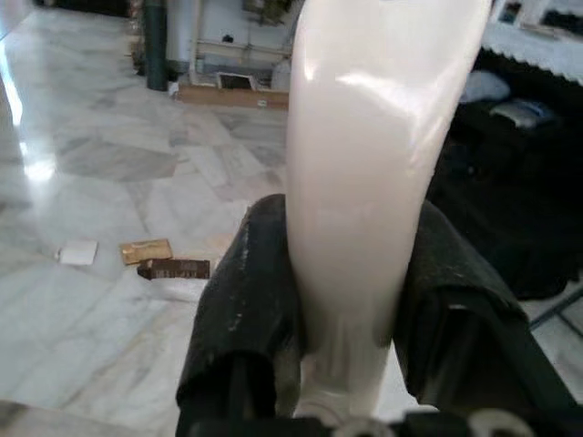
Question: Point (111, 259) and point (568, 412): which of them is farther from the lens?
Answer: point (111, 259)

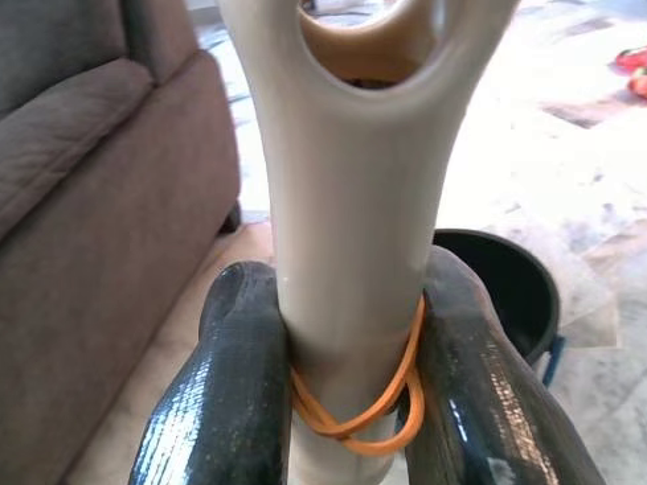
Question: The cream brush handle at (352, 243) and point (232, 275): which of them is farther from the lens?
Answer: point (232, 275)

